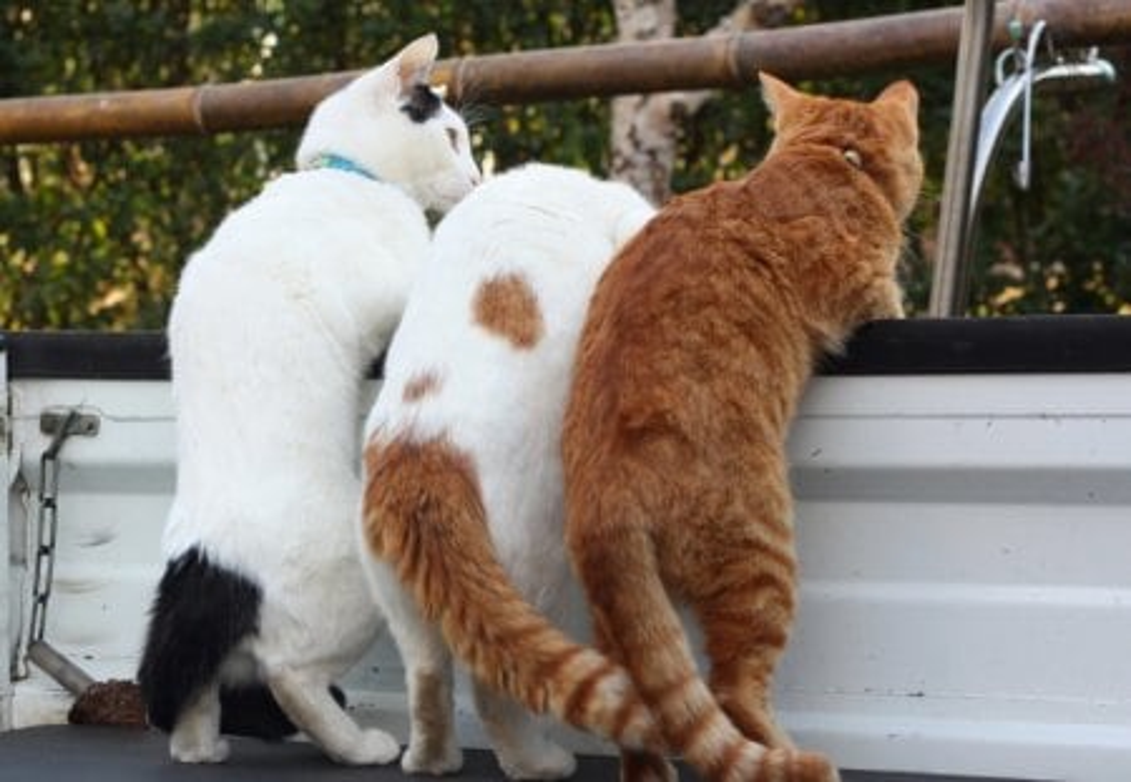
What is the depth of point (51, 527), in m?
3.160
